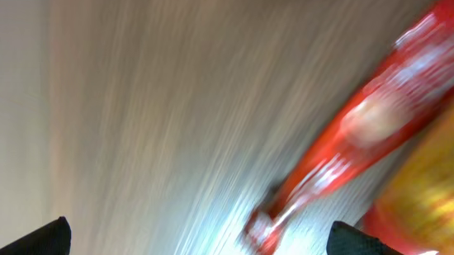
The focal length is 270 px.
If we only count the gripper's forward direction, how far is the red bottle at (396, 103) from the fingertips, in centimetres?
4.1 centimetres or so.

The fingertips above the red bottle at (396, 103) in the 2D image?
No.

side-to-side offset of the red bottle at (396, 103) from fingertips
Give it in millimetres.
87 millimetres right, approximately.

